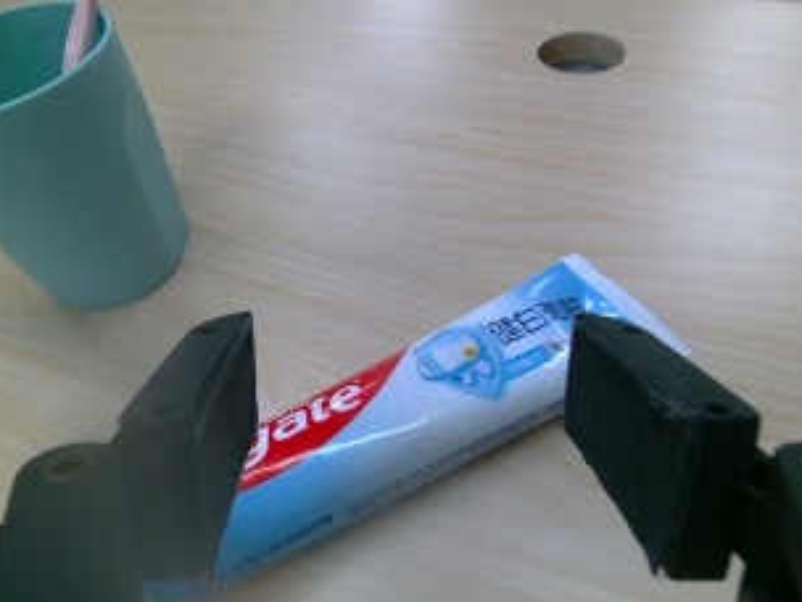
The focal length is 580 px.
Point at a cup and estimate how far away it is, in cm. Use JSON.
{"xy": [27, 138], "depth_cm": 18.4}
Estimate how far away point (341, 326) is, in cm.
23.2
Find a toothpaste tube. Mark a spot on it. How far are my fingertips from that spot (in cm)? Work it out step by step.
Where the fingertips would meet: at (408, 349), depth: about 11.2 cm
Toothpaste tube: at (462, 389), depth: about 17.8 cm
Ahead = object depth - fingertip depth = 17.8 - 11.2 = 6.6 cm
Right of the fingertips: about 2.2 cm
Down from the fingertips: about 1.6 cm
Straight-line distance = sqrt(ahead^2 + right^2 + down^2) = sqrt(6.6^2 + 2.2^2 + 1.6^2) = 7.1 cm
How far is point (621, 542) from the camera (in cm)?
16.8
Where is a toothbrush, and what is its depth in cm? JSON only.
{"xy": [83, 27], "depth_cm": 21.0}
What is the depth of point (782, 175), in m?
0.253
